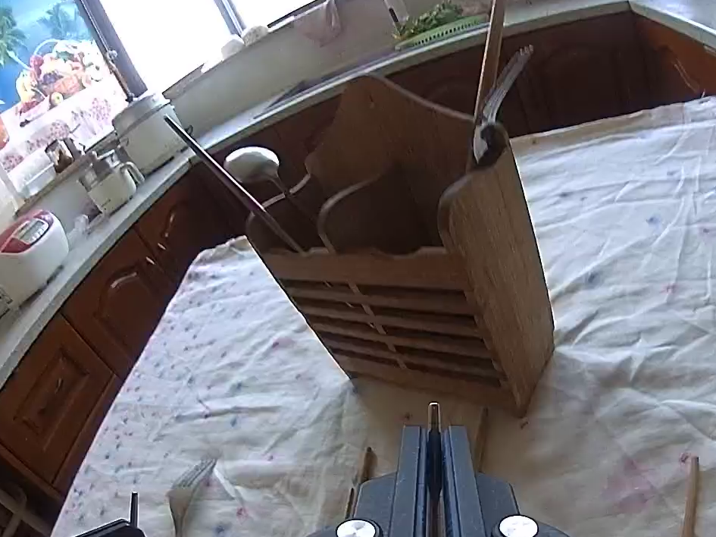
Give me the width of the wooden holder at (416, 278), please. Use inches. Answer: Roughly 7.5 in
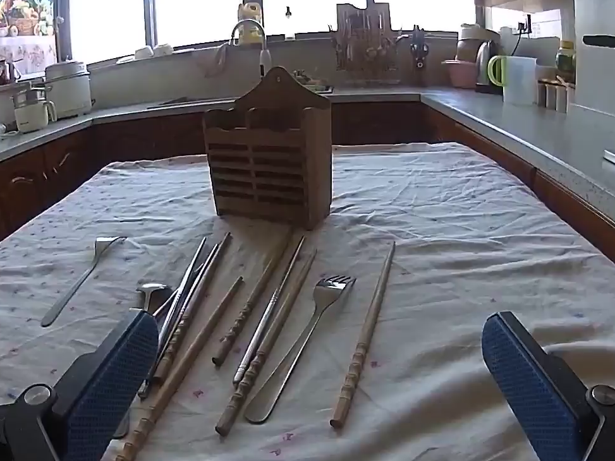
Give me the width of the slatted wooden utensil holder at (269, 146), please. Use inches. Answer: Roughly 6.1 in
